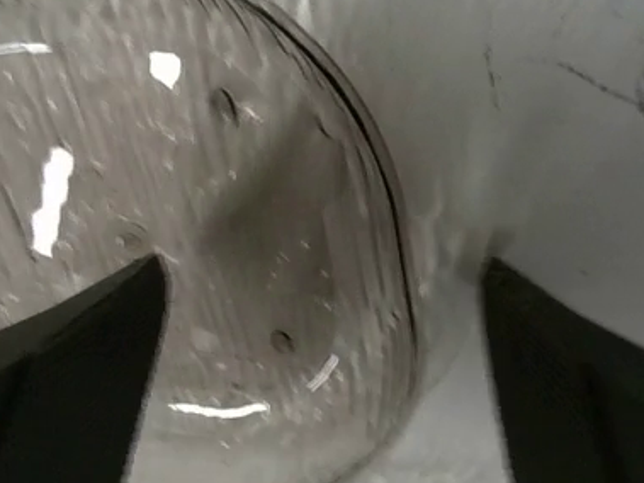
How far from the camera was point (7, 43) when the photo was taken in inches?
5.69

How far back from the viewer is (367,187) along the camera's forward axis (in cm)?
14.4

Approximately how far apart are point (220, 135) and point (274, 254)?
3.1cm

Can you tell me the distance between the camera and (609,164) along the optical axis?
0.13 meters

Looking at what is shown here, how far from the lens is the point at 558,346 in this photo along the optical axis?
96 millimetres

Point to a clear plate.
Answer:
(65, 172)

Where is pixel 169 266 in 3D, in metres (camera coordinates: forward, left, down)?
(0.166, 0.037, 0.006)

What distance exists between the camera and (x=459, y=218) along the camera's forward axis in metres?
0.14

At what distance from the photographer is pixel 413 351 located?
0.541 ft

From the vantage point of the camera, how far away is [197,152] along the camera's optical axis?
0.487 feet

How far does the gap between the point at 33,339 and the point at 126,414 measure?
0.03m

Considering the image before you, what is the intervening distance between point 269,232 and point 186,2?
0.05m

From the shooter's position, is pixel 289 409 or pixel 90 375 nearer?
pixel 90 375

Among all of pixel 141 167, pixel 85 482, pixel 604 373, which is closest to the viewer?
pixel 604 373

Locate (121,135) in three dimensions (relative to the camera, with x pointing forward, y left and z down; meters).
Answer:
(0.150, 0.045, -0.024)

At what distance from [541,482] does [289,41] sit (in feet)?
0.30

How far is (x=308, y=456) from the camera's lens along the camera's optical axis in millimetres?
191

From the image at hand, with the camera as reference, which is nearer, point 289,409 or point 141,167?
point 141,167
